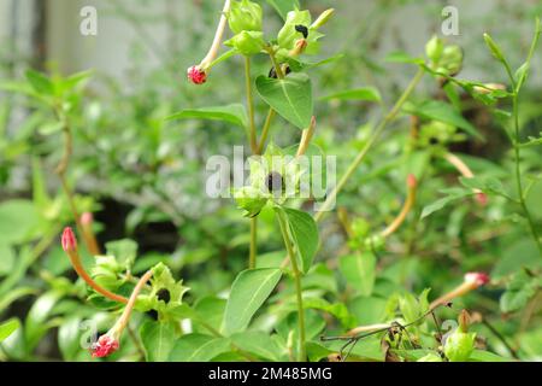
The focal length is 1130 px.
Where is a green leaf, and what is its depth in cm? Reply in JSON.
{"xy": [214, 115], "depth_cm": 41.8}
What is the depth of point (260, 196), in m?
0.382
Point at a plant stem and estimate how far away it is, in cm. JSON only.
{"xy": [254, 151], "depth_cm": 42.0}
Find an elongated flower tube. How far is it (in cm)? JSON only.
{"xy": [119, 326], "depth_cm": 37.2}
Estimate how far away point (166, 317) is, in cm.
41.6
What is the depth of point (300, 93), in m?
0.382
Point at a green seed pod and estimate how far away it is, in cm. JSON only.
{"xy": [247, 42], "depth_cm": 37.6}
